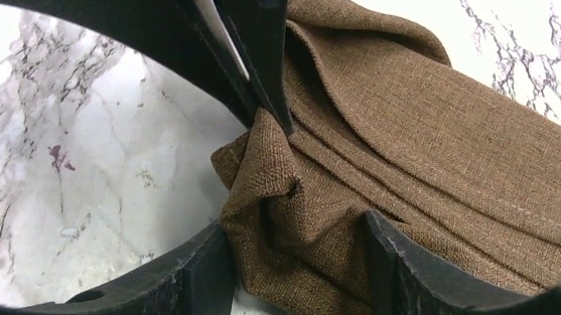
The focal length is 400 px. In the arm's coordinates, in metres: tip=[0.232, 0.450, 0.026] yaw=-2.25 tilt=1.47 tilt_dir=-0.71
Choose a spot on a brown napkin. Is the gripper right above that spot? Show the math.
Brown napkin: at (520, 200)
Where the gripper would land: (300, 220)
Error right in the image ≈ 0.096 m
Error up in the image ≈ 0.015 m
Image right, in the arm's axes = (cos(yaw), sin(yaw)) = (cos(-2.25), sin(-2.25)) = (-0.628, -0.778)
Image up, in the arm's axes = (-sin(yaw), cos(yaw)) = (0.778, -0.628)
Move = error right × image right + error up × image up = 0.096 × (-0.628, -0.778) + 0.015 × (0.778, -0.628) = (-0.049, -0.084) m
Target = tip + move = (0.232, 0.450) + (-0.049, -0.084) = (0.183, 0.366) m
Distance to move = √((-0.049)² + (-0.084)²) = 0.097 m
Lined up (within 0.02 m)? 0.097 ≥ 0.02, so no
